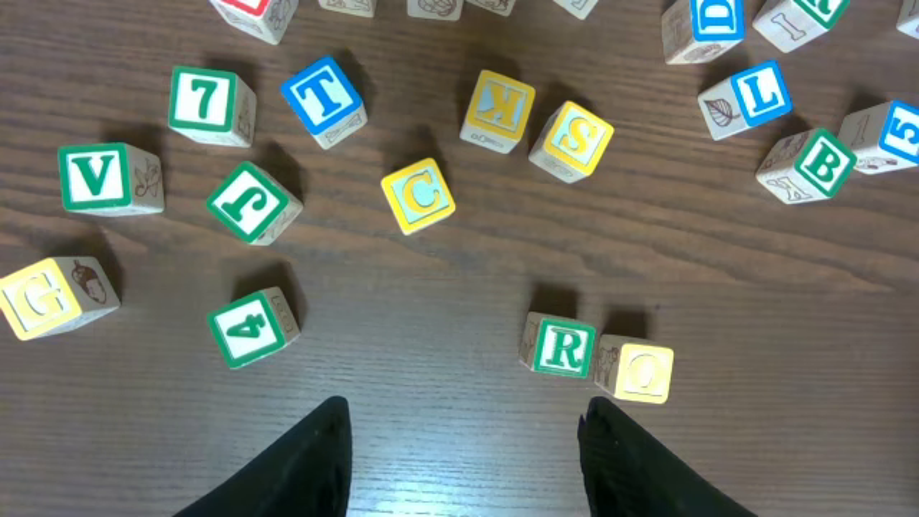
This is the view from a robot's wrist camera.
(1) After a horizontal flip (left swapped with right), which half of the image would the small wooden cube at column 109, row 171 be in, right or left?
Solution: right
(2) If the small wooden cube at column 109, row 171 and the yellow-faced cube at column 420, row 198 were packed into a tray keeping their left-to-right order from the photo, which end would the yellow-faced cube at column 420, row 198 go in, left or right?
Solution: right
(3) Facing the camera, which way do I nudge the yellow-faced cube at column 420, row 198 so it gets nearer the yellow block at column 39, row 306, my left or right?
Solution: right
